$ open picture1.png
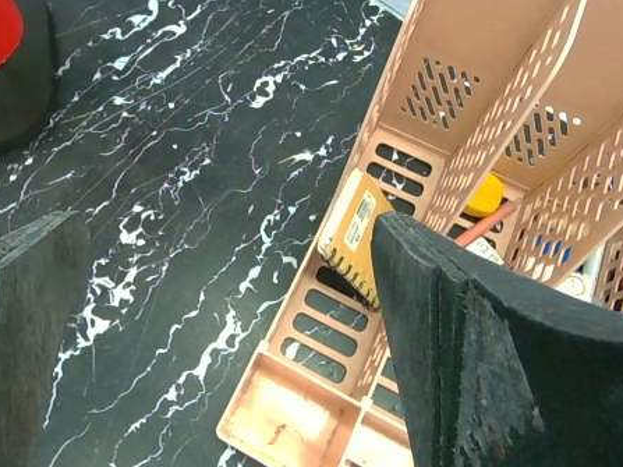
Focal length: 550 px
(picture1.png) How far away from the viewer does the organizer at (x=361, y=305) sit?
0.48 meters

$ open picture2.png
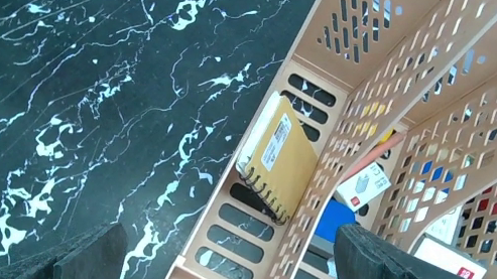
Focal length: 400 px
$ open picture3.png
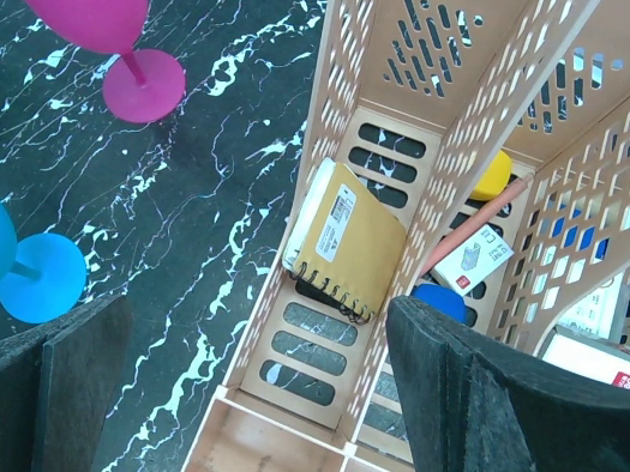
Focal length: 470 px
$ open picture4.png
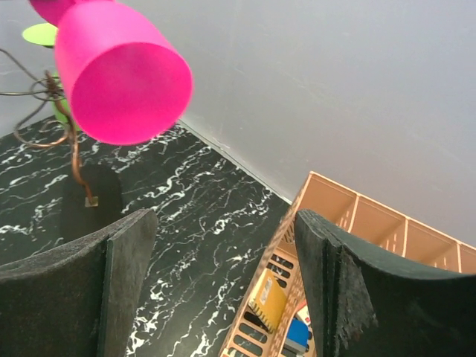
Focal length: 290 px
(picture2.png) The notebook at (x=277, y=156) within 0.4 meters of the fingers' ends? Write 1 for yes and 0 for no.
1

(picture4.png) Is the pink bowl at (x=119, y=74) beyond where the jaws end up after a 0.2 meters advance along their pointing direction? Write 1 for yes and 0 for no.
0

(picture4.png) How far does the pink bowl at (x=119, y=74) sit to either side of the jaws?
left by 0.07 meters

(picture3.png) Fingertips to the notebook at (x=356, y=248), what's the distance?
0.19 meters

